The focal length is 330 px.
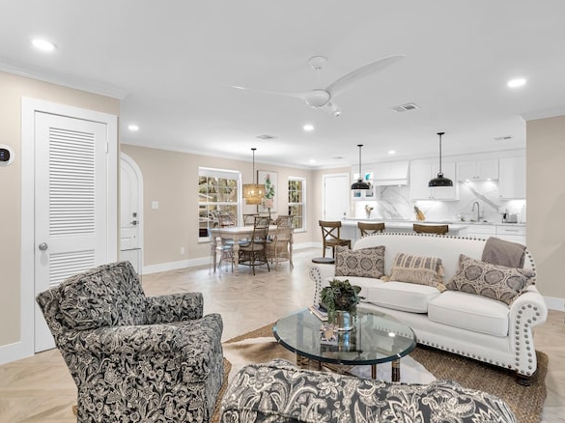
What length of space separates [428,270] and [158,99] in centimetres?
337

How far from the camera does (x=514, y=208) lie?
6.65m

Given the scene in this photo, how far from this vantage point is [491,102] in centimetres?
379

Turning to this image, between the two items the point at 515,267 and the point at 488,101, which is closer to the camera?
the point at 515,267

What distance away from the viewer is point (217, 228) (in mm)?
6635

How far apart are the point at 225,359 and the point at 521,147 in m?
6.71

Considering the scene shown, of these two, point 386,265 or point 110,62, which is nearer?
point 110,62

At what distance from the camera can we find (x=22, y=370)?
2.66 meters

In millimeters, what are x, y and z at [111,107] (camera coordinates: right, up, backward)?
(-1748, 1063, -3451)

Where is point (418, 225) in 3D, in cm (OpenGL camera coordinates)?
(217, -22, -524)

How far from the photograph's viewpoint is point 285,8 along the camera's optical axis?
6.59 ft

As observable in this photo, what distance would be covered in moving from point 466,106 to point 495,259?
198 cm

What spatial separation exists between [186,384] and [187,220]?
5.36 metres

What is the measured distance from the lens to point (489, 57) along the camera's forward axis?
8.64 feet

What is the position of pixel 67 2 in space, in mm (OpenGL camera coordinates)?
(-1270, 1234, -1997)

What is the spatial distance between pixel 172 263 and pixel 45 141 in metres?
3.93

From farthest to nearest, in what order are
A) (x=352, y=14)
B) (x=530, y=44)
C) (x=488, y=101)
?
1. (x=488, y=101)
2. (x=530, y=44)
3. (x=352, y=14)

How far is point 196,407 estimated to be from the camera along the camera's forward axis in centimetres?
176

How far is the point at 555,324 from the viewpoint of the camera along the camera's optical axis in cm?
349

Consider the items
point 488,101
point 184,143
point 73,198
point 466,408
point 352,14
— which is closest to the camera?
point 466,408

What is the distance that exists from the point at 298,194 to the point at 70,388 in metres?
7.71

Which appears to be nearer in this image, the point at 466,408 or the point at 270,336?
the point at 466,408

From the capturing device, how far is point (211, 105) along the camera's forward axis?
3.94 meters
